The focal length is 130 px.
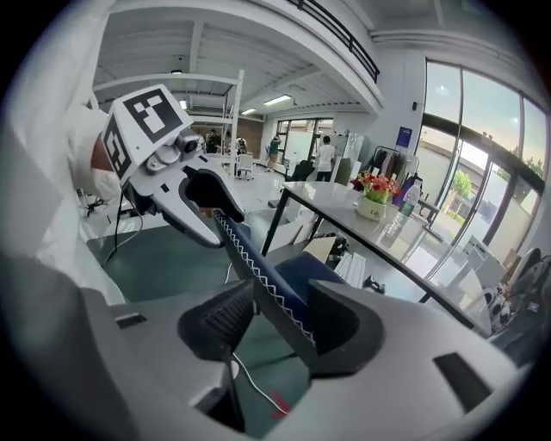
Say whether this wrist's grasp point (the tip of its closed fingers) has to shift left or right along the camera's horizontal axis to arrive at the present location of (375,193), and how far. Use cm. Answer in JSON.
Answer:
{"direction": "right", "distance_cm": 41.7}

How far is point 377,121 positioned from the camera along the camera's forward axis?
2.365m

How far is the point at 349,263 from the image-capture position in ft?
3.731

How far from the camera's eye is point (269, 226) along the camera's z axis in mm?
1727

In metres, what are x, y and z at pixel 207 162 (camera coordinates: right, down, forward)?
(-0.097, -0.076, 0.163)

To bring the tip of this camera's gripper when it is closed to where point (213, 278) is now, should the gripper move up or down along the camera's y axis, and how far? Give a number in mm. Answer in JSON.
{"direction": "down", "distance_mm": 438}

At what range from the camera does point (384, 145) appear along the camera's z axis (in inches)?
94.32

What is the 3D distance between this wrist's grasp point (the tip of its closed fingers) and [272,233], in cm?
79.9

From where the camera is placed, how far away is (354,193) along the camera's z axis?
2.780 feet

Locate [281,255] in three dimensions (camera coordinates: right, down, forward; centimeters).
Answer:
(5.1, 38.8, 125.4)

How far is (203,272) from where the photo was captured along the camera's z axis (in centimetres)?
92.9

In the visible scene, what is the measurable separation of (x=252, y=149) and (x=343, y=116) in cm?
414.6

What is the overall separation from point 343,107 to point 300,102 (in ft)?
4.953

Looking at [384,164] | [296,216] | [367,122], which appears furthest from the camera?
[367,122]

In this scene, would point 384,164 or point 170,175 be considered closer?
point 170,175

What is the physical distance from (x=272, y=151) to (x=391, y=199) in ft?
15.590

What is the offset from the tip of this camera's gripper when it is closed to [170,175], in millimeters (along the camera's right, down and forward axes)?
(-112, -99, 13)

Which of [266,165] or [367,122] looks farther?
[266,165]

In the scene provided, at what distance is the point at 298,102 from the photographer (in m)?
3.654

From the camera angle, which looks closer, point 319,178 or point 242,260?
point 242,260

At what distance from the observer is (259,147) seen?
19.305 ft

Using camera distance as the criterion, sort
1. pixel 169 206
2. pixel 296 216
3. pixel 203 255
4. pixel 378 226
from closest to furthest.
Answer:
pixel 169 206
pixel 378 226
pixel 203 255
pixel 296 216

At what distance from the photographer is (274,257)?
121.9cm

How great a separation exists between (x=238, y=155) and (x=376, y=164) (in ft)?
13.060

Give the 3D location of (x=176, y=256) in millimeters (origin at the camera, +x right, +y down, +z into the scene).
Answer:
(-915, 367, 991)

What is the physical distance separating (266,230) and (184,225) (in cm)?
154.0

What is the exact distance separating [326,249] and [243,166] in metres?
3.909
